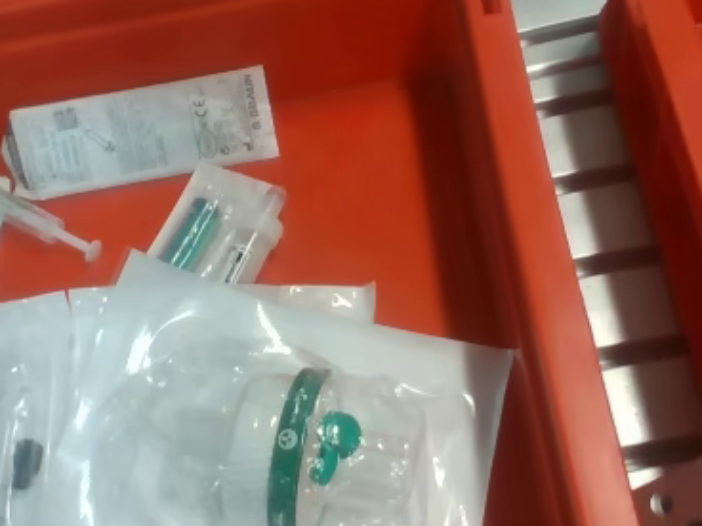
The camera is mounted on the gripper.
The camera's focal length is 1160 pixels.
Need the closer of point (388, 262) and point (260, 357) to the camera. point (260, 357)
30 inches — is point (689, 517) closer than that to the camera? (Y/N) Y
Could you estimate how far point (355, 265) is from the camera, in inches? 18.1
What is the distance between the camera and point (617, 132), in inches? 18.8
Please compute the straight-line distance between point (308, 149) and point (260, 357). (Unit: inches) 5.3
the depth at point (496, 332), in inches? 17.2
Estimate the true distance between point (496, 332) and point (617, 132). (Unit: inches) 4.1
